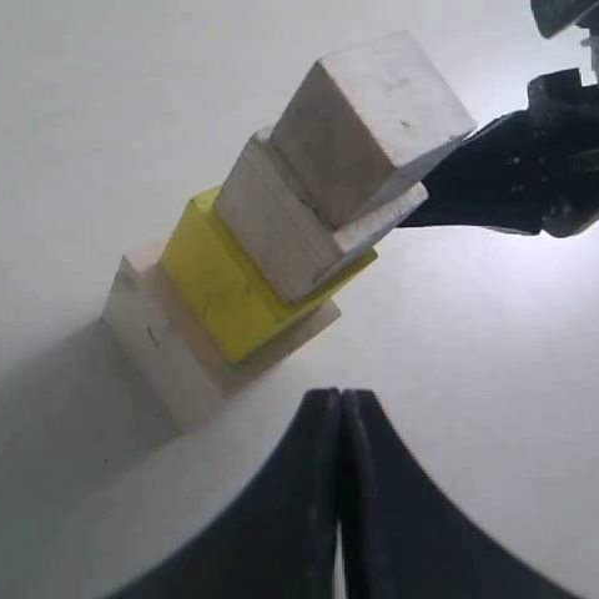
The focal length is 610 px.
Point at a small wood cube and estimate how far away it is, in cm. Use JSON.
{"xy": [373, 117], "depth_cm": 17.0}
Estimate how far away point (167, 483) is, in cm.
32.0
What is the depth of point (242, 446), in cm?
34.5
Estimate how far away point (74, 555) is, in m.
0.29
